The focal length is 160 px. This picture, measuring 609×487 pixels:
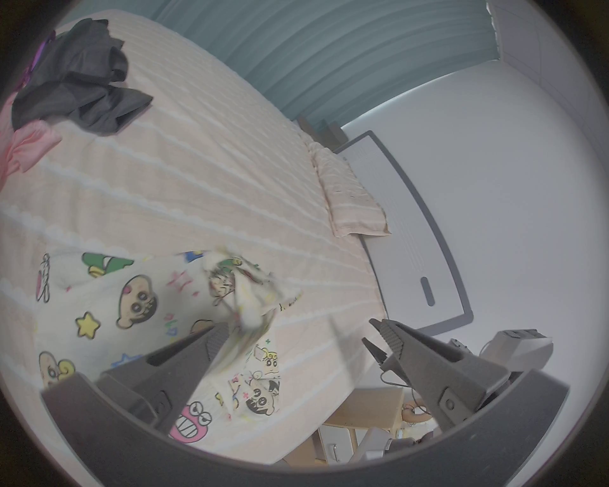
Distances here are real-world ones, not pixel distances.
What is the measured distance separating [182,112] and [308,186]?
0.493 m

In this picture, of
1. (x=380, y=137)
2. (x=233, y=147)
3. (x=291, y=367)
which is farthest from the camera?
(x=380, y=137)

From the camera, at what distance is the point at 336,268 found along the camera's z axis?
54.9 cm

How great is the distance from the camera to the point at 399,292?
30.58 inches

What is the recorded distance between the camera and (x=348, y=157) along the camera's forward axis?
3.964ft

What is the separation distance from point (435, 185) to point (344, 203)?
61.1 centimetres

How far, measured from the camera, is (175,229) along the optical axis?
0.186 metres

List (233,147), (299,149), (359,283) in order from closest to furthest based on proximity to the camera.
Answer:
(233,147), (359,283), (299,149)

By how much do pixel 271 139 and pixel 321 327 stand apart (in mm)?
657

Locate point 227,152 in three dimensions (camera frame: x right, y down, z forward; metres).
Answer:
(-0.178, -0.213, 0.330)

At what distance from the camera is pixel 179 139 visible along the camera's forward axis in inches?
8.99

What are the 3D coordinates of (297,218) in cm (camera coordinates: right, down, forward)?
(-2.0, -7.1, 46.4)

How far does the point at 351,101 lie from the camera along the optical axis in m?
1.168

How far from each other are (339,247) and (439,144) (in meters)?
1.009

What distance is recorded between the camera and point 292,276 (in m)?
0.351

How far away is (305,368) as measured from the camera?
0.265m

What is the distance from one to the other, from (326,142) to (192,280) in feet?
5.228

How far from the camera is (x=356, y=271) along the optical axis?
27.94 inches

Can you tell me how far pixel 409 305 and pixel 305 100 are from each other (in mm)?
1684

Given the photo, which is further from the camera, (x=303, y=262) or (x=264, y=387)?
(x=303, y=262)

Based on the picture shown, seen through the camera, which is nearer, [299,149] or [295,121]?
[299,149]

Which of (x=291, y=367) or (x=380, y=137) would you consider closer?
(x=291, y=367)

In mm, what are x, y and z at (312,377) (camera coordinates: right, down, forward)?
(17, 263, 266)
